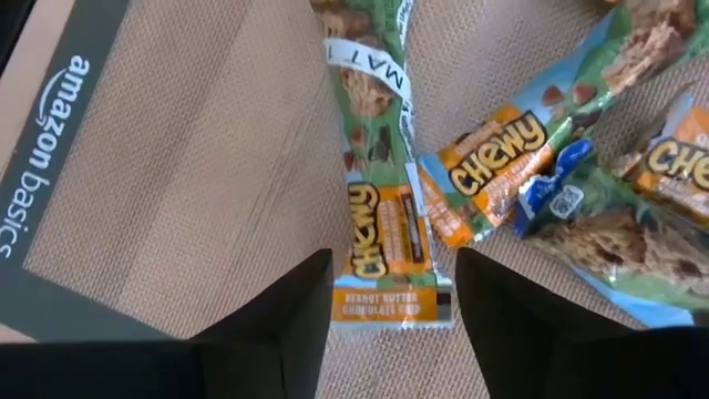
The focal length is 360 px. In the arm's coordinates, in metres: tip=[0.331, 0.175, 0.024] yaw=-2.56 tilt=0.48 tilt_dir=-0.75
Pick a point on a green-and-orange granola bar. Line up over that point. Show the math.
Green-and-orange granola bar: at (381, 239)
Where the gripper would land: (396, 260)
Error right in the image ≈ -0.004 m
Error up in the image ≈ 0.006 m
Image right, in the arm's axes = (cos(yaw), sin(yaw)) = (cos(-2.56), sin(-2.56)) = (-0.836, -0.549)
Image up, in the arm's axes = (-sin(yaw), cos(yaw)) = (0.549, -0.836)
Move = error right * image right + error up * image up = -0.004 * (-0.836, -0.549) + 0.006 * (0.549, -0.836) = (0.007, -0.003) m
New position = tip + move = (0.331, 0.175) + (0.007, -0.003) = (0.338, 0.172) m
Length of the move = sqrt(0.007^2 + (-0.003)^2) = 0.008 m
Already lined up (within 0.02 m)? 0.008 < 0.02, so yes
